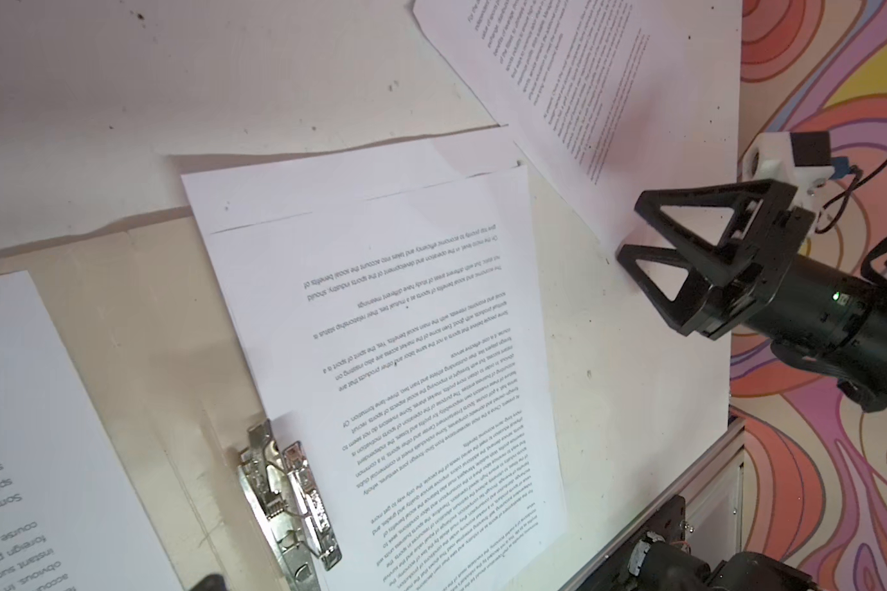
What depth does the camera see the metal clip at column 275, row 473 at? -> 9.1 in
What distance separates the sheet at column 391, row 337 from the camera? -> 10.4 in
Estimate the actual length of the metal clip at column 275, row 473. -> 3.5 in
